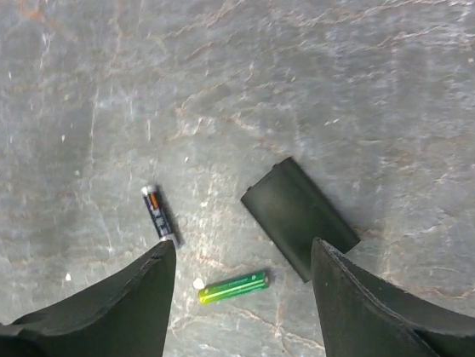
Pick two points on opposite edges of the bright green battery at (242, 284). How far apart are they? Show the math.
Real size ≈ 4.4 cm
Edges: (199, 297), (268, 277)
Size in pixels = √((268 − 199)² + (297 − 277)²) = 72 px
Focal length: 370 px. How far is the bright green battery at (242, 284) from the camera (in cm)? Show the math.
Distance from the camera = focal length × real size ÷ size in pixels = 370 × 4.4 ÷ 72 = 22.6 cm
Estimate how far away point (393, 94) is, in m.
0.197
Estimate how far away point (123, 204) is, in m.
0.242
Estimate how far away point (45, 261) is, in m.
0.261
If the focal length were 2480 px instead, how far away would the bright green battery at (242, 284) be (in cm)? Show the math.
Distance from the camera = focal length × real size ÷ size in pixels = 2480 × 4.4 ÷ 72 = 151.6 cm
